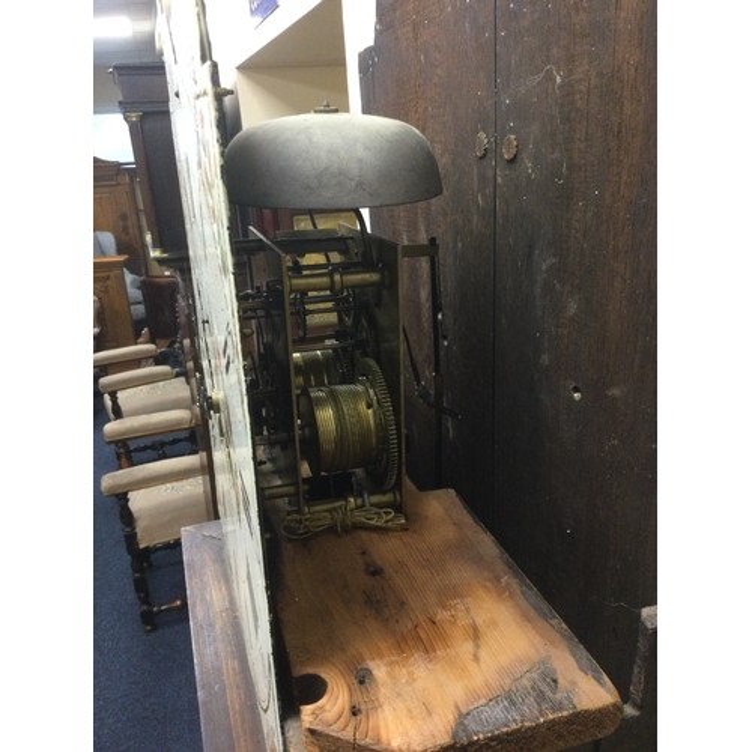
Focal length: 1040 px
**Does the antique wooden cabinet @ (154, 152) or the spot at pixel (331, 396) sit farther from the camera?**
The antique wooden cabinet @ (154, 152)

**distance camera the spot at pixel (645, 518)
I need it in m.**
Roughly 1.53 m

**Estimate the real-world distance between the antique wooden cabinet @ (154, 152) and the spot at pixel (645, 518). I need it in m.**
Roughly 2.53 m

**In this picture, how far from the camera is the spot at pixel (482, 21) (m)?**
Roughly 1.65 m

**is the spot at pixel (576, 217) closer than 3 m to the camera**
Yep

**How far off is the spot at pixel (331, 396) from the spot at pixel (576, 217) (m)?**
Roughly 0.47 m

